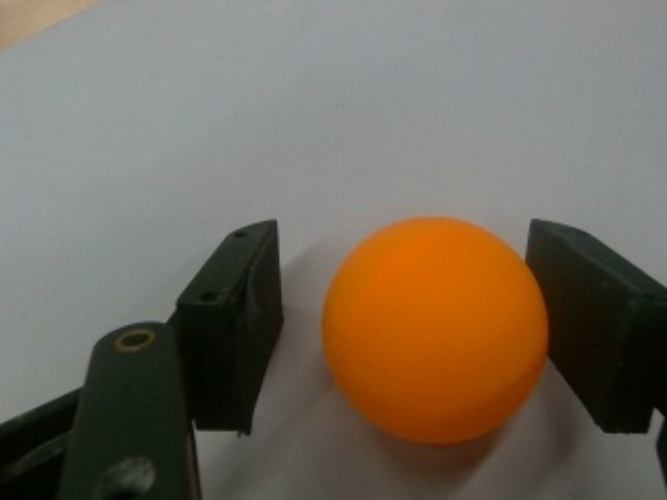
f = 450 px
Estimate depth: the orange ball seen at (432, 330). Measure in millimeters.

71 mm

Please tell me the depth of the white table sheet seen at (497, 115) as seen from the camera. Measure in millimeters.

133 mm

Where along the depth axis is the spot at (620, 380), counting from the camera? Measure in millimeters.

66 mm

